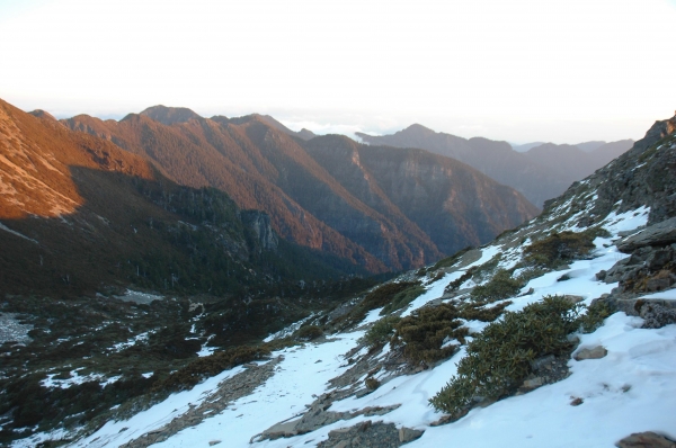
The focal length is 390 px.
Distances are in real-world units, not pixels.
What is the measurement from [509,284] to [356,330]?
496 inches

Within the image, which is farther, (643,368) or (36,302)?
(36,302)

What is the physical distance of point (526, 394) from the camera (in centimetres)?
664

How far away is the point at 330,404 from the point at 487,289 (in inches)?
304

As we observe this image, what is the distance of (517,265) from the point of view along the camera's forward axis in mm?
19438

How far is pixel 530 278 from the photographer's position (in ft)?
50.9

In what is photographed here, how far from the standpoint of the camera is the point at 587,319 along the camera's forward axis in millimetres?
7816

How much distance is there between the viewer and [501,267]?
23328mm

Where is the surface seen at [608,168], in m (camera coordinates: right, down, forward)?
(33.53, -6.90, 48.50)

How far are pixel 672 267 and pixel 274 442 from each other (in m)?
9.90

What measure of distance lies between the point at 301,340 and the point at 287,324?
82.1 feet

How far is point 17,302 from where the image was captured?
245 feet

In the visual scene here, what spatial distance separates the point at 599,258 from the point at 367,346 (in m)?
9.86

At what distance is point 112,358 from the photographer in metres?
41.9

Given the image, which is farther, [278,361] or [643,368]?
[278,361]

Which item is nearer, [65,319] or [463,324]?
[463,324]

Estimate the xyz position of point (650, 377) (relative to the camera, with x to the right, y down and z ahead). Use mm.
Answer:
(4500, 2214, 5641)

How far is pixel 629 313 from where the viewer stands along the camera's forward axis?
297 inches

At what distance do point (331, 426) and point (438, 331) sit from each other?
13.0 feet

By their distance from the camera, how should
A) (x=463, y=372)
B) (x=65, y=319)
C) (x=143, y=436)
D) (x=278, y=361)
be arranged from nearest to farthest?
(x=463, y=372)
(x=143, y=436)
(x=278, y=361)
(x=65, y=319)

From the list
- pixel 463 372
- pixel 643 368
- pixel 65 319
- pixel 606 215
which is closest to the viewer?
pixel 643 368

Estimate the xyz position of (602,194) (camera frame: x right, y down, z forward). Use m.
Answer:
(21.50, -2.43, 31.89)

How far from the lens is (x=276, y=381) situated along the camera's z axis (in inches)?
674
